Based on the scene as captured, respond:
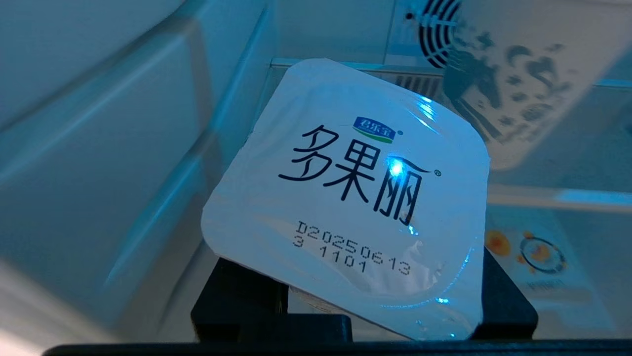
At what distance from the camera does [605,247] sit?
0.267m

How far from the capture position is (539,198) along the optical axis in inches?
6.50

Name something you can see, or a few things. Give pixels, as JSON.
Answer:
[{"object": "sealed cup", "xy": [355, 198]}, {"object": "small carton", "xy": [533, 257]}, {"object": "round fan grille", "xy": [436, 36]}, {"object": "patterned paper cup", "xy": [519, 84]}, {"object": "mini fridge", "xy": [98, 124]}]

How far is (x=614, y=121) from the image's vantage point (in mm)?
263

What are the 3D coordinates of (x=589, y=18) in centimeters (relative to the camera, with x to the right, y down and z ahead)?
(9.8, -5.8, 11.4)

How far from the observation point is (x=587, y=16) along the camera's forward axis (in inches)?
4.48

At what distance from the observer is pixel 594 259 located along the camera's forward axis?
273 mm

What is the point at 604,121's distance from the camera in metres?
0.266

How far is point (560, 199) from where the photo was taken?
0.164 metres

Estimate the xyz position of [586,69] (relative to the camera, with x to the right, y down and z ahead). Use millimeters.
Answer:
(108, -44, 127)

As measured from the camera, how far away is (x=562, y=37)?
4.78 inches
